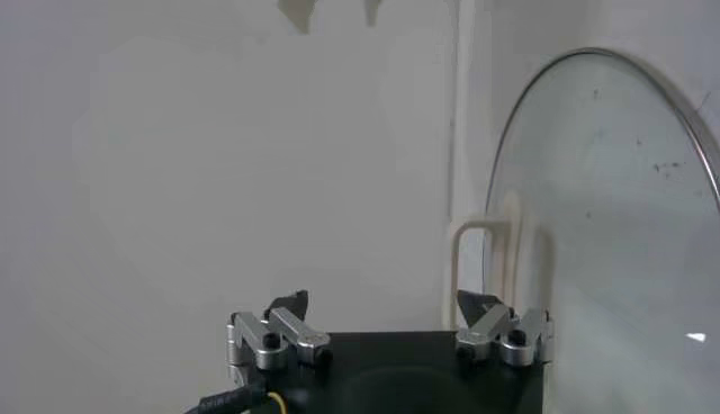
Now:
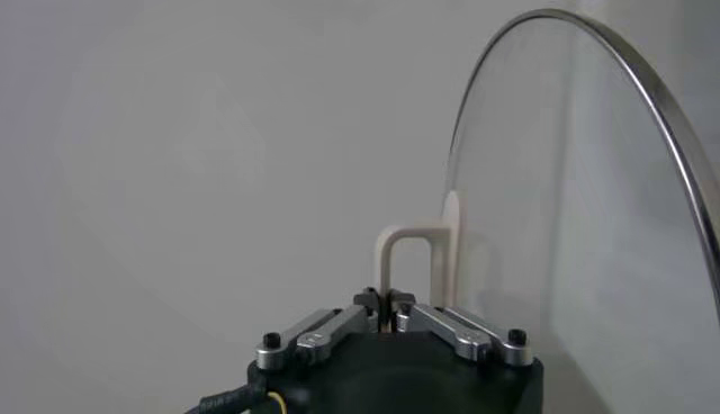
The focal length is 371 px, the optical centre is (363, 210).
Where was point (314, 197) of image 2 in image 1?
[242, 205]
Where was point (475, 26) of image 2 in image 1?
[380, 61]
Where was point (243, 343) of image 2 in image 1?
[175, 339]
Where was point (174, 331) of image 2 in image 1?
[110, 328]
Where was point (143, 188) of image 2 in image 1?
[83, 193]
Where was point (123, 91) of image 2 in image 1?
[67, 104]
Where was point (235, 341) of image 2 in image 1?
[168, 337]
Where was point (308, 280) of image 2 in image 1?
[236, 280]
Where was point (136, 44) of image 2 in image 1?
[81, 62]
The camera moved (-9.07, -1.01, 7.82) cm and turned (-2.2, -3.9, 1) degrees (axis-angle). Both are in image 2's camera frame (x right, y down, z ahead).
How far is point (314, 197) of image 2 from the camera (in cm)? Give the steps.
Same point in image 1: (242, 205)
Lens distortion: small
Without the rotation = (242, 205) rotated by (2.2, 3.9, -1) degrees = (269, 193)
Parallax in x = 269 − 314 = -45 px
Pixels from centre = 269 − 363 = -94 px
Depth = (focal length × move right − pixels from centre × move ahead) ÷ parallax = (371 × (-9.07) − (-94) × 7.82) ÷ (-45) = (-3364.97 − (-735.08)) ÷ (-45) = -2629.89 ÷ (-45) = 58.4 cm
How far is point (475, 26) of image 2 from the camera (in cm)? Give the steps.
Same point in image 1: (380, 61)
Lens distortion: small
Without the rotation = (380, 61) rotated by (2.2, 3.9, -1) degrees = (403, 43)
Parallax in x = 403 − 475 = -72 px
Pixels from centre = 403 − 363 = 40 px
Depth = (focal length × move right − pixels from centre × move ahead) ÷ parallax = (371 × (-9.07) − 40 × 7.82) ÷ (-72) = (-3364.97 − 312.8) ÷ (-72) = -3677.77 ÷ (-72) = 51.1 cm
